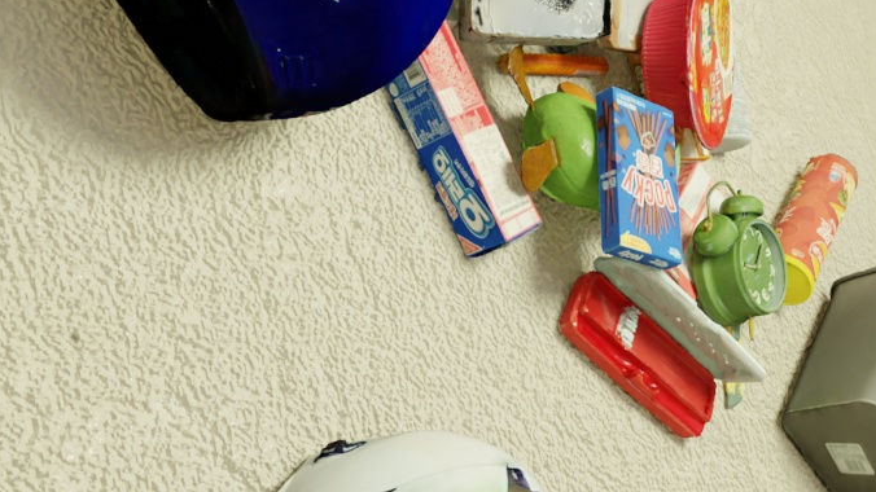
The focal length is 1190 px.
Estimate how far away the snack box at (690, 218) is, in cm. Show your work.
Edge pixels: (699, 161), (680, 287)
True size across the view ~ 13.8 cm
Size in the image = sqrt((699 - 680)**2 + (287 - 161)**2) = 127 px
Distance = focal length * true size / size in the image = 1190 * 13.8 / 127 = 129.3 cm
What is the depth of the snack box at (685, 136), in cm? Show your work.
Edge pixels: (627, 57), (702, 162)
True size across the view ~ 14.4 cm
Size in the image = sqrt((702 - 627)**2 + (162 - 57)**2) = 129 px
Distance = focal length * true size / size in the image = 1190 * 14.4 / 129 = 132.8 cm
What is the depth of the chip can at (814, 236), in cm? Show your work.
Edge pixels: (845, 158), (785, 305)
True size across the view ~ 18.8 cm
Size in the image = sqrt((845 - 785)**2 + (305 - 158)**2) = 159 px
Distance = focal length * true size / size in the image = 1190 * 18.8 / 159 = 140.7 cm
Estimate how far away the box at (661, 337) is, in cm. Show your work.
Edge pixels: (575, 281), (713, 411)
True size across the view ~ 18.2 cm
Size in the image = sqrt((713 - 575)**2 + (411 - 281)**2) = 190 px
Distance = focal length * true size / size in the image = 1190 * 18.2 / 190 = 114.0 cm
